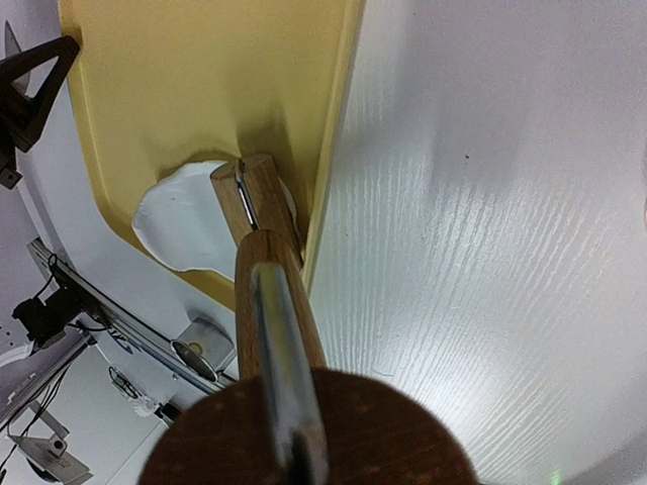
Input: Point (263,416) — depth?
Output: Its depth is about 5.4 cm.
Input: Report the depth value at point (328,28).
Output: Roughly 11.4 cm.
Input: Find the distance between point (308,209) and the camera.
Output: About 17.1 cm from the camera.
Input: Find the distance between point (423,417) and the camera.
Output: The camera is 5.4 cm from point (423,417).
Input: How much further away from here is point (214,254) than point (586,127)?
Output: 12.4 cm behind.
Input: How far does point (470,387) lie from the point of view of this shot?
Output: Looks like 19.1 cm.
Input: What distance is there between point (263,416) and point (214,254)?
Output: Somewhere around 16.9 cm.
